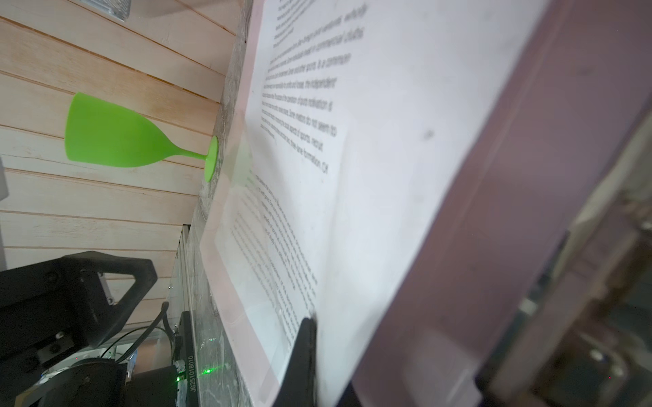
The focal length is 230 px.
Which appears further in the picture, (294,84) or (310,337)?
(294,84)

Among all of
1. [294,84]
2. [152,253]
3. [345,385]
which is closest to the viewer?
[345,385]

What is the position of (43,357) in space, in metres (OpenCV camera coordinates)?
(-0.177, 0.098, 0.150)

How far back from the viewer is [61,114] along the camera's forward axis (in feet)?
1.192

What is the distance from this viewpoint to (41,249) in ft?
1.405

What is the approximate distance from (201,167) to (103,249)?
256 millimetres

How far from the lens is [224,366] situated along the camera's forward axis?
222 millimetres

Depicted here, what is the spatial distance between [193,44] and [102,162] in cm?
24.3

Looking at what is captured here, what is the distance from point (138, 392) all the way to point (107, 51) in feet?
1.491

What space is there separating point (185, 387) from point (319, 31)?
0.374 metres

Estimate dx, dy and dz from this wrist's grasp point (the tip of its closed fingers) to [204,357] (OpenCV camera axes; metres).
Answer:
(-0.125, 0.128, 0.180)

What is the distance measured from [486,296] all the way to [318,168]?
2.49 inches

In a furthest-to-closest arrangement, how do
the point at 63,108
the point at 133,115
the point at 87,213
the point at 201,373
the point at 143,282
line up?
the point at 87,213, the point at 63,108, the point at 133,115, the point at 201,373, the point at 143,282

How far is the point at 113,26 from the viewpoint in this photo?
34.7 centimetres

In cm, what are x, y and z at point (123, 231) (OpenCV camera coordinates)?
(-39.6, 6.4, 48.3)

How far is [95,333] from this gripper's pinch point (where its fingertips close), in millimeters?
173

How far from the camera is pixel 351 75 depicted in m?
0.070

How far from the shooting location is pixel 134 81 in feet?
1.268

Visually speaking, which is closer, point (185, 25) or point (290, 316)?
point (290, 316)

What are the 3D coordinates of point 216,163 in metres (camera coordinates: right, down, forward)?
(-0.145, -0.052, 0.353)

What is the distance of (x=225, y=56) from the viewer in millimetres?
429

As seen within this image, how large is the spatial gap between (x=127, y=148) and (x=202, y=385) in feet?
0.973

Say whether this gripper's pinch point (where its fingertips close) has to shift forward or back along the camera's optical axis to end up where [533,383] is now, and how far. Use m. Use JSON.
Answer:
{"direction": "back", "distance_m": 0.040}

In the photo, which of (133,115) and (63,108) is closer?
(133,115)

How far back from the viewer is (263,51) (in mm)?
181

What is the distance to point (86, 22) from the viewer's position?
33.2cm

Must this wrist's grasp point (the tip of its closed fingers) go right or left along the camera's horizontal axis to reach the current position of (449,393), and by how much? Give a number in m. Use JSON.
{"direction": "right", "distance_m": 0.043}
